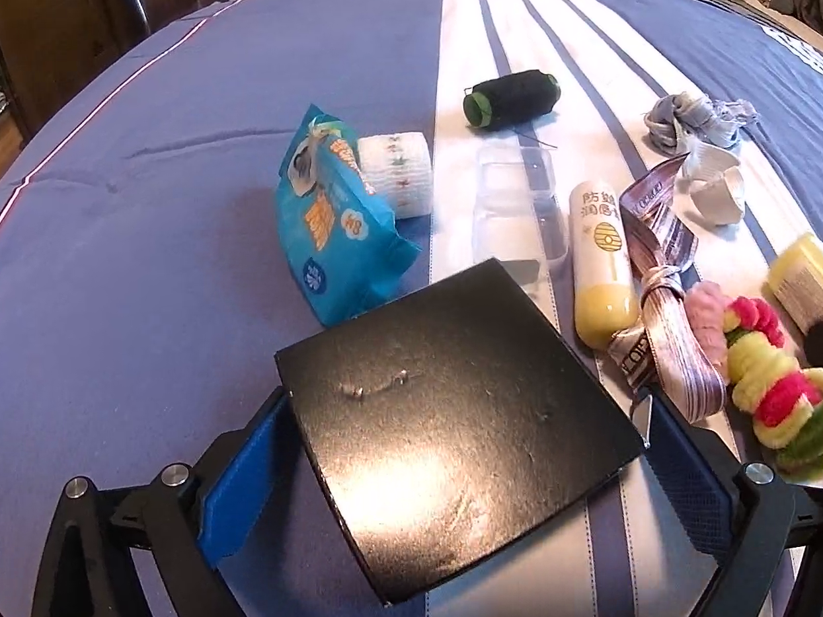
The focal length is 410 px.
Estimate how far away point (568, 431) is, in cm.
9.0
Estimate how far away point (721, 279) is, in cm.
14.0
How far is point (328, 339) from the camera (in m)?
0.103
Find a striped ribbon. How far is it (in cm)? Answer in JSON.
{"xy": [660, 272], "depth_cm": 12.1}
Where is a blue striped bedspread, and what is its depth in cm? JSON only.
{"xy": [137, 259], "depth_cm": 14.5}
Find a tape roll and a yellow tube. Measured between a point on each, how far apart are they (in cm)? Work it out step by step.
Tape roll: at (398, 174), depth ≈ 13.7 cm
Yellow tube: at (601, 265), depth ≈ 12.4 cm
Offset across the image ≈ 7.3 cm
Depth offset = 13.7 − 12.4 = 1.3 cm
Distance = √(offset across the image² + depth offset²) = √(7.3² + 1.3²) = 7.4 cm
